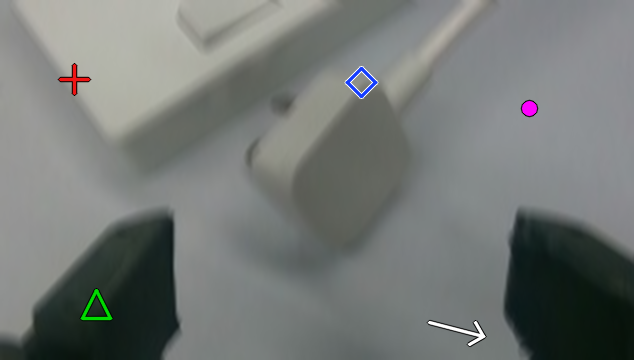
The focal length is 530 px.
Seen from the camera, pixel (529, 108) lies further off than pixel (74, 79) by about 27 mm.
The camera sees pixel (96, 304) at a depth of 66 mm.
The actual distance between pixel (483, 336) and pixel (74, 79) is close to 129 mm.
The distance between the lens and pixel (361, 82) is 128 mm.
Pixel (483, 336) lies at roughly 141 mm from the camera.
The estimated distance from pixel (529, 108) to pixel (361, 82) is 69 mm.
